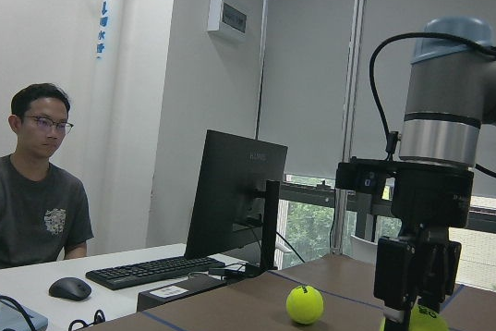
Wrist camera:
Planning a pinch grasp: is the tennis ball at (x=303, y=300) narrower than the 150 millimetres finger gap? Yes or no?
Yes.
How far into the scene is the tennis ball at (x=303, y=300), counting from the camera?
Relative to the camera, the tennis ball at (x=303, y=300) sits at a depth of 764 millimetres.
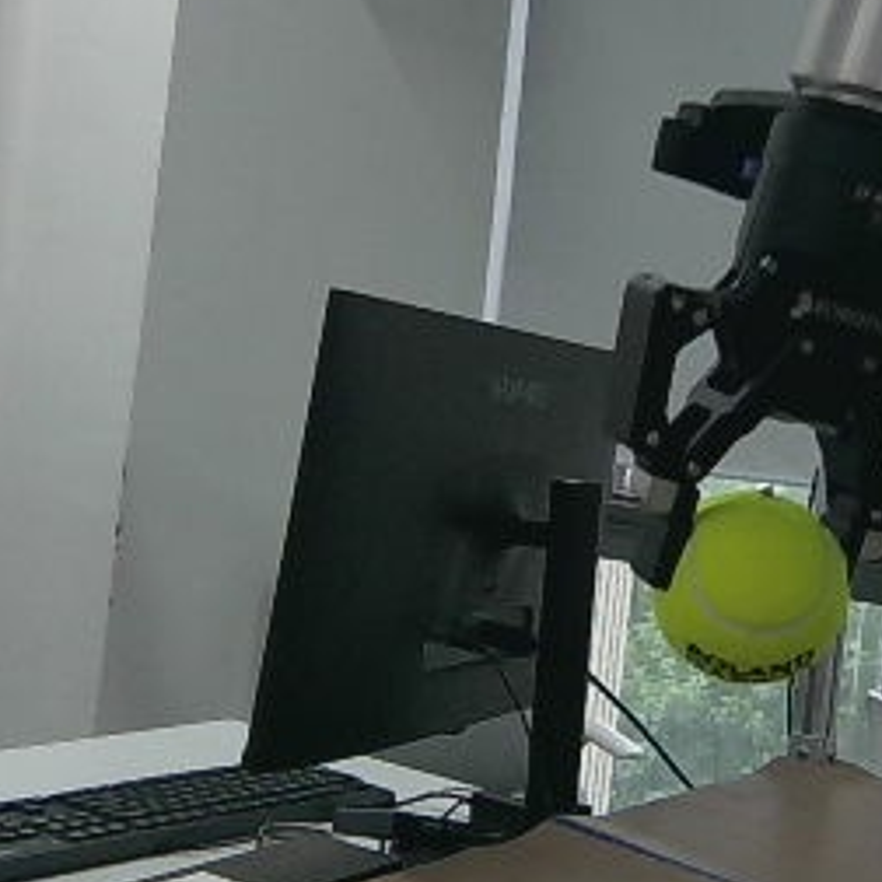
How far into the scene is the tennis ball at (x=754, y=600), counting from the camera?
Relative to the camera, the tennis ball at (x=754, y=600) sits at a depth of 553 millimetres.
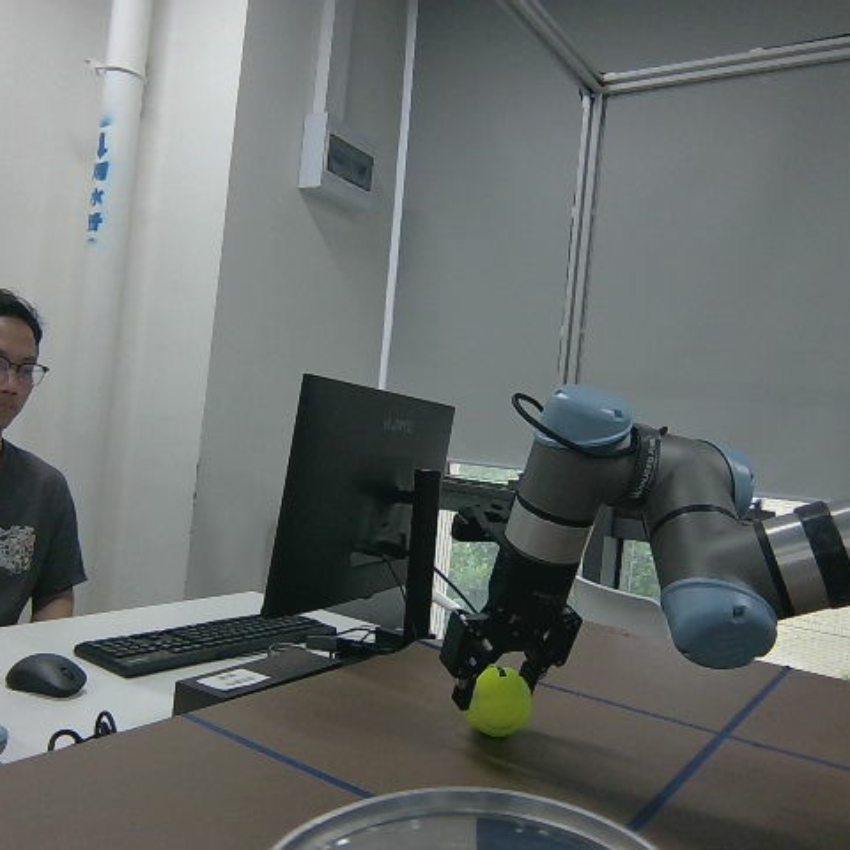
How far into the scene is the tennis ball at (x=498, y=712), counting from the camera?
Relative to the camera, the tennis ball at (x=498, y=712) sits at a depth of 774 millimetres.
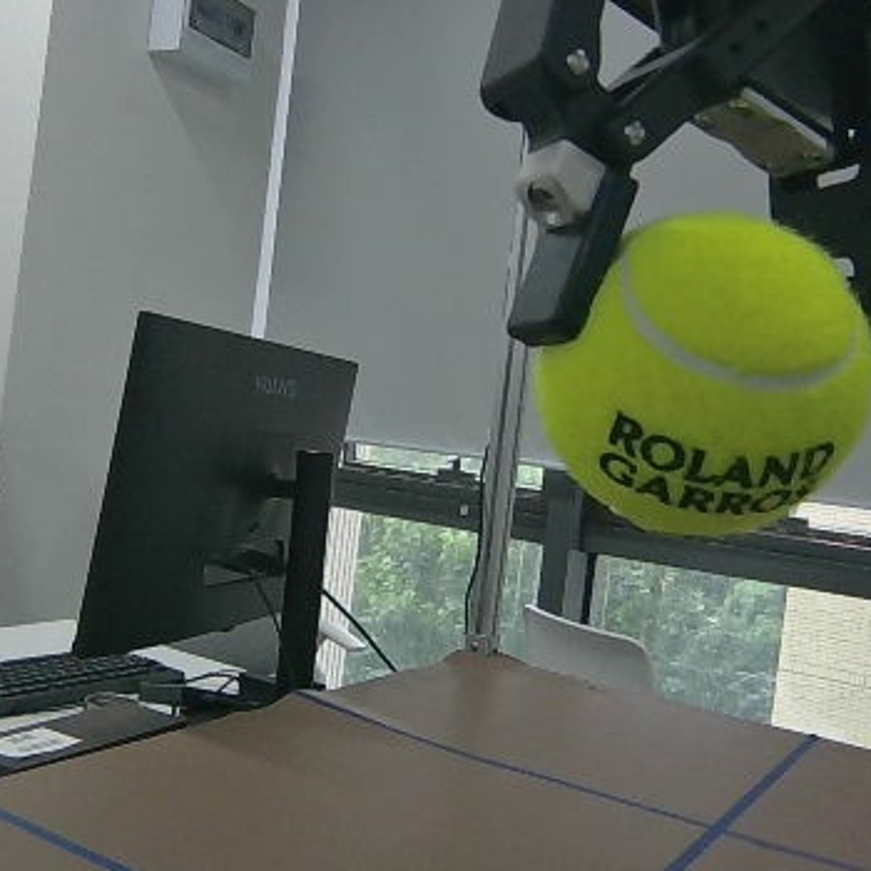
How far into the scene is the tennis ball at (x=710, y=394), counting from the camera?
Relative to the camera, the tennis ball at (x=710, y=394) sits at a depth of 217 millimetres.
